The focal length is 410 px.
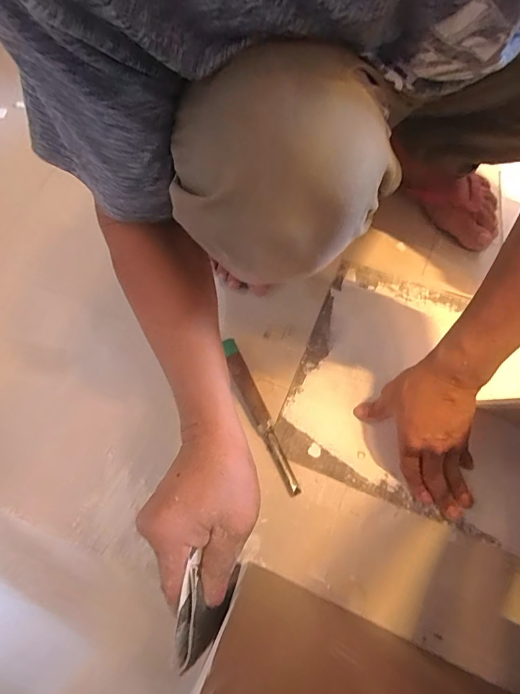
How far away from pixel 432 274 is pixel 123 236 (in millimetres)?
421

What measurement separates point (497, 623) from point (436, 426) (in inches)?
8.49

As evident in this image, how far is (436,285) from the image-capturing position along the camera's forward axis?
1.879ft

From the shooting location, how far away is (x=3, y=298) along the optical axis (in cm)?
59.1

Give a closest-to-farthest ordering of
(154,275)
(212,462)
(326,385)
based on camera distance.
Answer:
1. (212,462)
2. (154,275)
3. (326,385)

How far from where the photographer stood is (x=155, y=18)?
0.210m

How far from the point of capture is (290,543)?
45.1 centimetres

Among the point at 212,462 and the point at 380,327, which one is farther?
the point at 380,327

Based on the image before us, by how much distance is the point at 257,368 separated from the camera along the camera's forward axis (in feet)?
1.741

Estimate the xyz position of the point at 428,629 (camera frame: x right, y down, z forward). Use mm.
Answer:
(172, 288, 419)

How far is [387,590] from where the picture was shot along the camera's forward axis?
1.424 ft

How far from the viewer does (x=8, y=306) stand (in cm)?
59.2

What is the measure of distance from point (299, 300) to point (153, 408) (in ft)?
0.799

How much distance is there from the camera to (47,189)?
64.0 cm

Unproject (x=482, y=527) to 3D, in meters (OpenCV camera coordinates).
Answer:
(0.249, 0.202, 0.460)

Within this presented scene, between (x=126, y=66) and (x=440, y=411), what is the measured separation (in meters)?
0.377

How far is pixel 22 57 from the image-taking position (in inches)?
9.39

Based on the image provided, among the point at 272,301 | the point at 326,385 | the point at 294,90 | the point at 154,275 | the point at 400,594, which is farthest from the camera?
the point at 272,301

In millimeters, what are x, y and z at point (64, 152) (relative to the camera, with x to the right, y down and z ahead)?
(-159, -158, 338)

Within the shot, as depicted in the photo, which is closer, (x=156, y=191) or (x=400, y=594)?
(x=156, y=191)

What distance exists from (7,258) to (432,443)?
618 mm

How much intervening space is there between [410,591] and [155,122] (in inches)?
19.29

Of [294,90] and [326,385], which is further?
[326,385]
